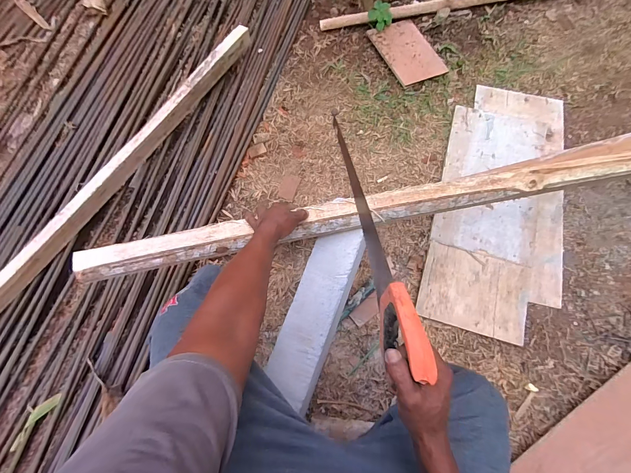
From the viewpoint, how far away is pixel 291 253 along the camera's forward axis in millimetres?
937

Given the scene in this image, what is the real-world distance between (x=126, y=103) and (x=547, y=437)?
1.68 meters

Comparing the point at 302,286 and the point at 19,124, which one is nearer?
the point at 302,286

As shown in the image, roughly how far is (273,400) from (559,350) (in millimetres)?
893

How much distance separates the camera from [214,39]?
115.7 centimetres

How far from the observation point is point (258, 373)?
43.6cm

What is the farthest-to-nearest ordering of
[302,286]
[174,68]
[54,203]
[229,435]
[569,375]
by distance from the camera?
[174,68] > [54,203] > [569,375] > [302,286] > [229,435]

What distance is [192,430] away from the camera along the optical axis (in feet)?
0.69

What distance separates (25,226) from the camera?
93.5 centimetres

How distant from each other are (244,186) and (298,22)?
759mm

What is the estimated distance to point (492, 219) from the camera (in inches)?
37.51

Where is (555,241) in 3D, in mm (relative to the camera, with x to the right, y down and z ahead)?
(766, 17, 940)

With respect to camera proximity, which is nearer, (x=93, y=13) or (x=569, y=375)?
(x=569, y=375)

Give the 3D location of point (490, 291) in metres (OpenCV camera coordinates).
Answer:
(0.521, 0.165, 0.879)

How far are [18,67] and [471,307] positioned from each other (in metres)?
1.85

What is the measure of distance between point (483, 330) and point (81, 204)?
1.23 metres

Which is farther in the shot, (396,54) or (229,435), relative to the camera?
(396,54)

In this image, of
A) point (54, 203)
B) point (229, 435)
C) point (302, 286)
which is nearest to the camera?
point (229, 435)

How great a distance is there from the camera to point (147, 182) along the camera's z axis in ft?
3.16

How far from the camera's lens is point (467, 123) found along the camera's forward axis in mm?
1076

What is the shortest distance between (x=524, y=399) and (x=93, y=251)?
3.752 feet

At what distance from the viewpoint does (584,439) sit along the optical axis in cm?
75.9

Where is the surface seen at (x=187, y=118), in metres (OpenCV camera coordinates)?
(-0.452, -0.418, 1.043)
